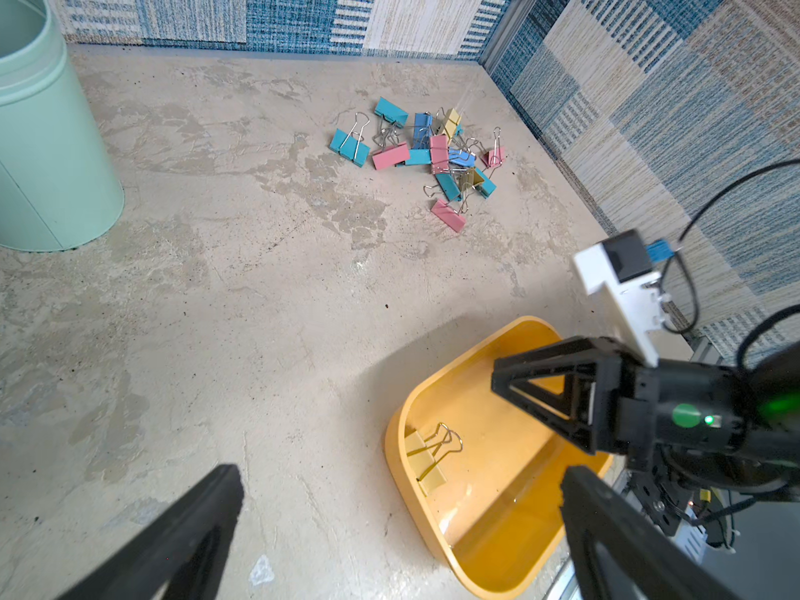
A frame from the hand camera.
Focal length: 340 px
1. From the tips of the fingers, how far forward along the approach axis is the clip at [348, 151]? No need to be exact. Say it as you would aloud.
forty-three centimetres
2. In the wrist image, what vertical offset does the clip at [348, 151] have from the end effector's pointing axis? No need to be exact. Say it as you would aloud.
up by four centimetres
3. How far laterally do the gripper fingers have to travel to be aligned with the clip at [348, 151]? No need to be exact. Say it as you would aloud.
left by eight centimetres
